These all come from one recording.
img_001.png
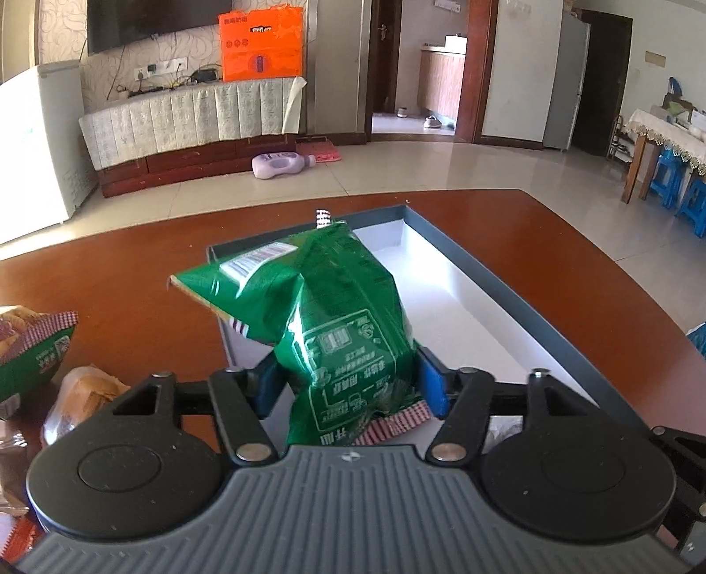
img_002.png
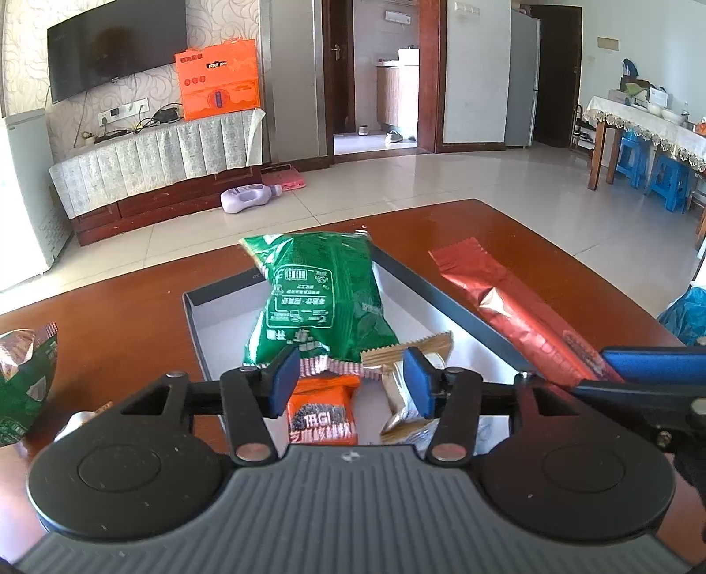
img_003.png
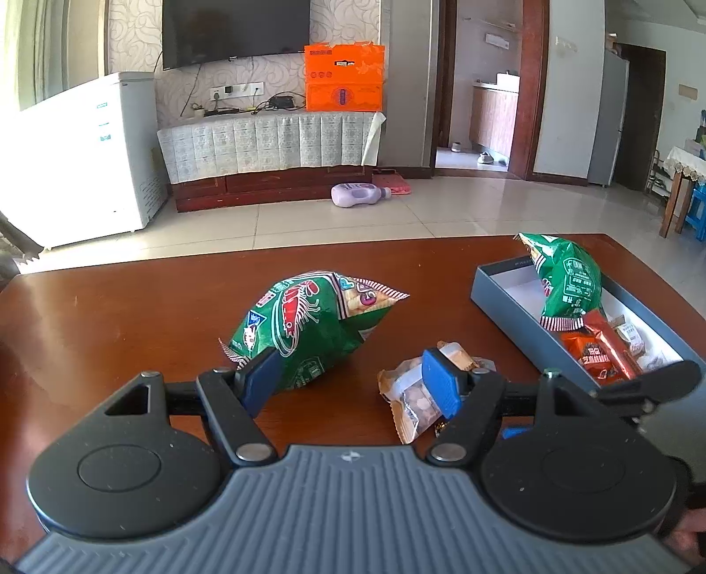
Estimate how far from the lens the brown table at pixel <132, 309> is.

From where the picture was taken, the brown table at pixel <132, 309> is about 32.8 centimeters away.

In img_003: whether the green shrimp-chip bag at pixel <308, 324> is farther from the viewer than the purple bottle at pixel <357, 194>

no

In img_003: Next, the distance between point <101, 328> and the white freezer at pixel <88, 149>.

The 3D distance between point <101, 328> and the white freezer at pixel <88, 149> comes to 155.4 centimeters.

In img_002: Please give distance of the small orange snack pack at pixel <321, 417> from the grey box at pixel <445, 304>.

The distance separating the small orange snack pack at pixel <321, 417> and the grey box at pixel <445, 304> is roughly 12.5 centimeters.

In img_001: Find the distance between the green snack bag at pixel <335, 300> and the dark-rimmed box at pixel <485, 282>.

The straight-line distance between the green snack bag at pixel <335, 300> and the dark-rimmed box at pixel <485, 282> is 14.0 centimeters.

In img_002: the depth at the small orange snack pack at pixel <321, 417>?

The image puts the small orange snack pack at pixel <321, 417> at a depth of 16.8 centimeters.

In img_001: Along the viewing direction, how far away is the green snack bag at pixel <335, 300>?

The range from the camera to the green snack bag at pixel <335, 300> is 11.7 centimeters.

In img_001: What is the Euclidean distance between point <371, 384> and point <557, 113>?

As the crow flies, point <371, 384> to point <557, 113> is 352.0 centimeters.

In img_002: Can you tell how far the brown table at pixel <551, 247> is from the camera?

From the lens, the brown table at pixel <551, 247> is about 36.8 centimeters away.

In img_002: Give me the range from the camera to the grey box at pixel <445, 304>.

The depth of the grey box at pixel <445, 304> is 24.0 centimeters.

